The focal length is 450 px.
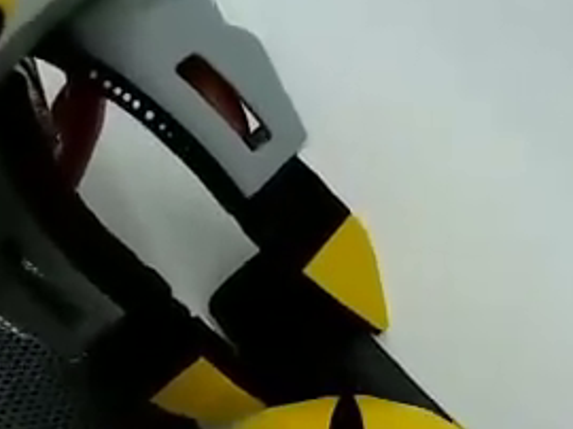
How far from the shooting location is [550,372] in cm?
12.4

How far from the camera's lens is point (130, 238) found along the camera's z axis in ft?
0.62

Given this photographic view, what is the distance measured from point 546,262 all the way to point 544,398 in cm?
4.9

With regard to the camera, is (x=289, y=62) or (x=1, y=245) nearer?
(x=1, y=245)

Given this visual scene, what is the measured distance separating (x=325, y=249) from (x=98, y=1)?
0.08m

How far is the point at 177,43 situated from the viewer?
0.09 m

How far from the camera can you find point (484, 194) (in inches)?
6.10

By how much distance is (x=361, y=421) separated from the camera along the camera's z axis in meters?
0.09

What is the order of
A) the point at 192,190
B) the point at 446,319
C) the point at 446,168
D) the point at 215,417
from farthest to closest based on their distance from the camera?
the point at 192,190 → the point at 446,168 → the point at 446,319 → the point at 215,417

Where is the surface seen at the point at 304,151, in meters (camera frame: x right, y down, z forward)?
(0.007, -0.026, 0.183)

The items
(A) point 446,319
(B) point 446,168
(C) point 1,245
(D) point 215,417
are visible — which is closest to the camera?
(C) point 1,245

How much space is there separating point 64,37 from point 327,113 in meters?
0.13

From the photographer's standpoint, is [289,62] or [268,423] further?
[289,62]

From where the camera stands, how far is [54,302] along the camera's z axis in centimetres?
9.4

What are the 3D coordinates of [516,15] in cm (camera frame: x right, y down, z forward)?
(11.0, -9.7, 18.1)

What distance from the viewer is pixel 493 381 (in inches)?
5.12

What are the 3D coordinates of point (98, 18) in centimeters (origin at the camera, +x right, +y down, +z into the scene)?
(-3.8, -3.7, 7.6)

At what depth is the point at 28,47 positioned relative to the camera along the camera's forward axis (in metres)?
0.07

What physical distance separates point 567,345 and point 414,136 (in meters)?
0.10

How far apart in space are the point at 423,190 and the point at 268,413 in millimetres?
103

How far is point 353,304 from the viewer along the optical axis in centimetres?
12.2

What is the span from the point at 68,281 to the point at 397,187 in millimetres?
120

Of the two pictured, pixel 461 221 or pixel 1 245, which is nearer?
pixel 1 245
